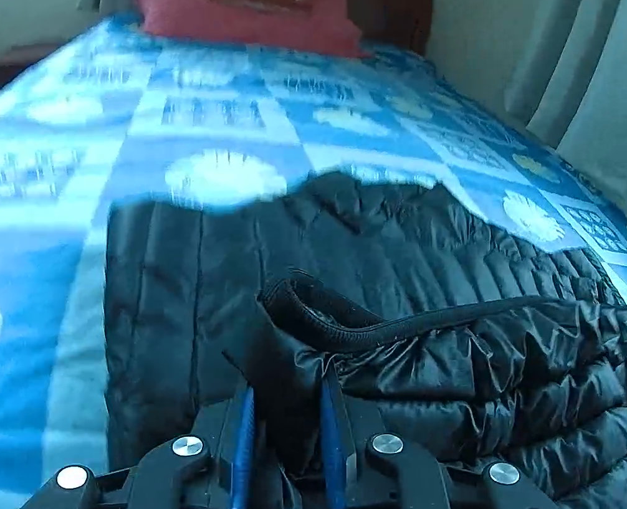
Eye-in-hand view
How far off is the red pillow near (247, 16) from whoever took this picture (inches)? 44.0
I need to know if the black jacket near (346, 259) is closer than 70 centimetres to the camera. Yep
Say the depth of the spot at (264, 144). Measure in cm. 52.3
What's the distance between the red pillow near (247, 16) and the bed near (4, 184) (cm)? 109.1
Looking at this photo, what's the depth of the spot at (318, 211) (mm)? 344
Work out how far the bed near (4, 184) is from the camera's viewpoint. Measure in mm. 321
